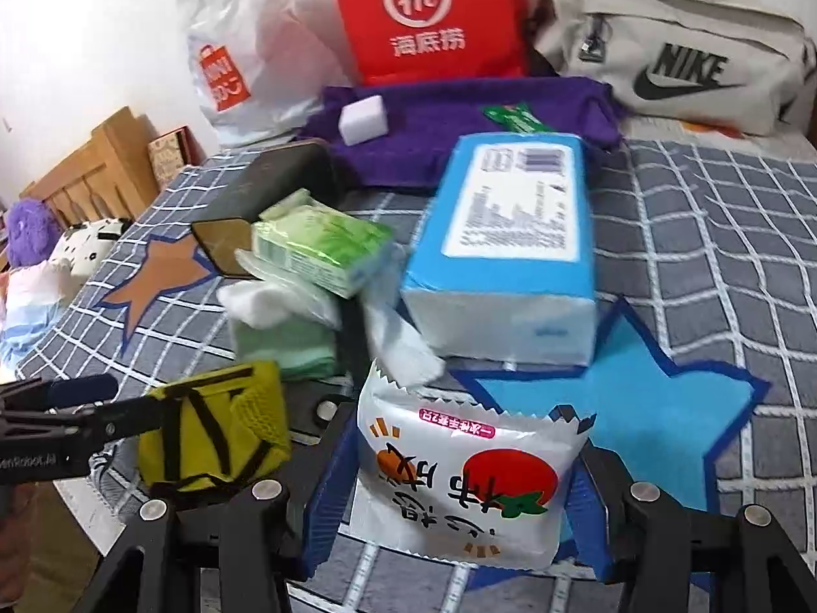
Query: I need to know which of the green cloth near (301, 347) and the purple towel near (428, 116) is farther from the camera.
Result: The purple towel.
Query: what's the real distance the green cloth near (301, 347) to the white snack packet near (456, 482)
Result: Roughly 15.5 cm.
Query: Identify the one closer to the camera: the white snack packet near (456, 482) or the blue tissue pack.
Result: The white snack packet.
Query: For my lab report, what is the width of the blue tissue pack?
Result: Roughly 8.6 cm.
